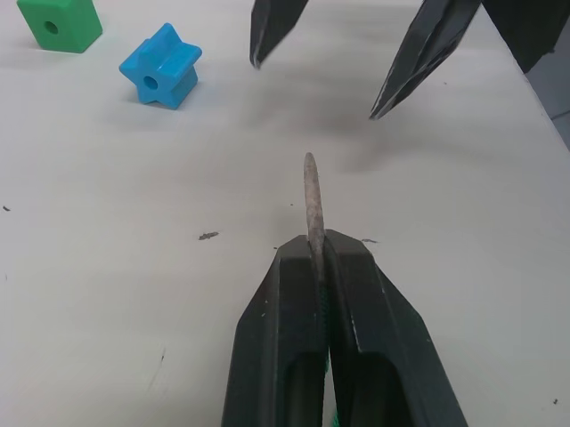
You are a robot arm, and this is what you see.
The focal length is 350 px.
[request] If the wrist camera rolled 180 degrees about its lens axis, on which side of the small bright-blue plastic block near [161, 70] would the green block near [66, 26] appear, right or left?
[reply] Right.
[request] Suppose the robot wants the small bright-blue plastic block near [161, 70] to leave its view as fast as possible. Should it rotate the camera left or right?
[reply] Right.
